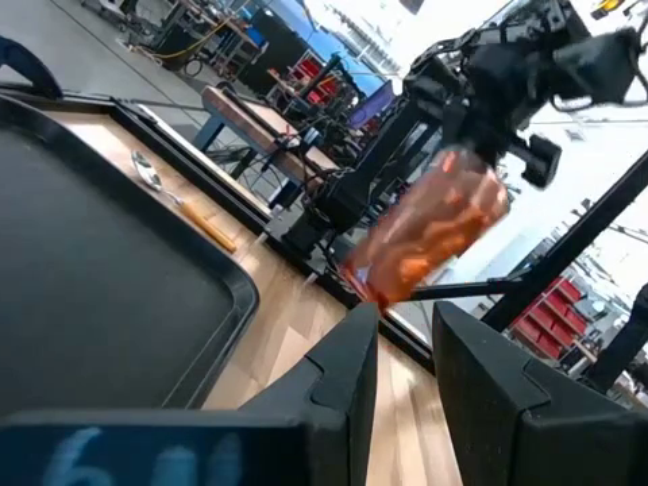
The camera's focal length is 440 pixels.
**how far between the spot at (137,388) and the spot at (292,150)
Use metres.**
roughly 1.62 meters

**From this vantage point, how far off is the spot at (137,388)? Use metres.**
roughly 0.33 meters

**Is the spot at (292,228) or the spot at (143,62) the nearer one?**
the spot at (292,228)

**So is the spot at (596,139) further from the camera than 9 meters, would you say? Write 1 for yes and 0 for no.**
0

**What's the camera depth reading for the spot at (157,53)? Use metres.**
roughly 4.93 meters

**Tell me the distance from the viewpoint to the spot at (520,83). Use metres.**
roughly 0.42 meters

